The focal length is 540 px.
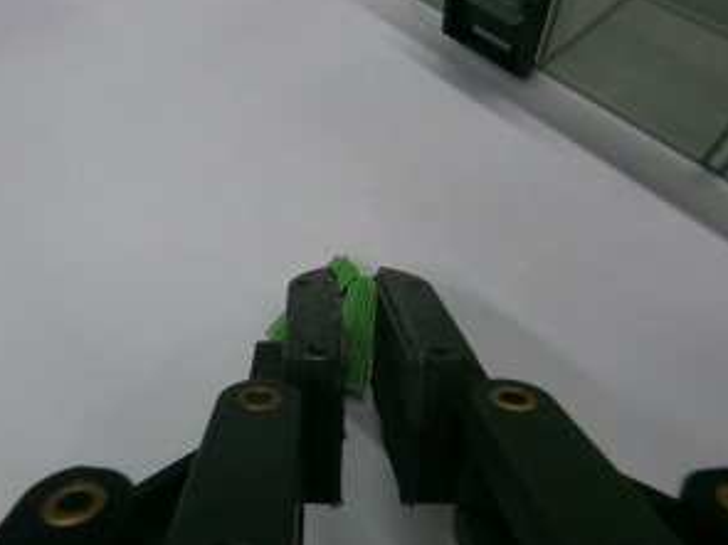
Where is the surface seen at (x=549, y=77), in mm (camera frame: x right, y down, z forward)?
(47, -50, 143)

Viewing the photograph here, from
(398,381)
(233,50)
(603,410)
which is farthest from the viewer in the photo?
(233,50)

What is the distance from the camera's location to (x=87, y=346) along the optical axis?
0.118 meters

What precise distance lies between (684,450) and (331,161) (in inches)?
3.78

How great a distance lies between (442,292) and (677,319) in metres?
0.046

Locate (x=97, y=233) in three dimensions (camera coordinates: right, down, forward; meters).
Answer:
(-0.069, -0.010, 0.132)

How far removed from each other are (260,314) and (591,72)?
9.6 centimetres

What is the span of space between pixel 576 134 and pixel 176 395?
0.112m

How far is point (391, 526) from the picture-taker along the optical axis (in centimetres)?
9.8

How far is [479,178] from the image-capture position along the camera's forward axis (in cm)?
13.2

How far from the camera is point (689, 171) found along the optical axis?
0.419 ft

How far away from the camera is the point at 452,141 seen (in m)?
0.137

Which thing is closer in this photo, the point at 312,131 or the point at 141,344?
the point at 141,344

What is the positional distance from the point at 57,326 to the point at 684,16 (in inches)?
5.70

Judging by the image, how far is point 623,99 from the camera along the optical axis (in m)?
0.131

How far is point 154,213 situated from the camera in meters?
0.134

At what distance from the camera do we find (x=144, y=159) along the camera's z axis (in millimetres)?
142

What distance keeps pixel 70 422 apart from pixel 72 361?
1.4 centimetres

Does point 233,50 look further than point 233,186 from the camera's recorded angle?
Yes

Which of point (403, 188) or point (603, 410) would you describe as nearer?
point (603, 410)

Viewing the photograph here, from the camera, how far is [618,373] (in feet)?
0.356

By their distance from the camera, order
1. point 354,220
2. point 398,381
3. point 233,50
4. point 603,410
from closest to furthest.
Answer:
1. point 398,381
2. point 603,410
3. point 354,220
4. point 233,50

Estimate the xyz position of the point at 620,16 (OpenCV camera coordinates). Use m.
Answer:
(0.051, -0.052, 0.114)
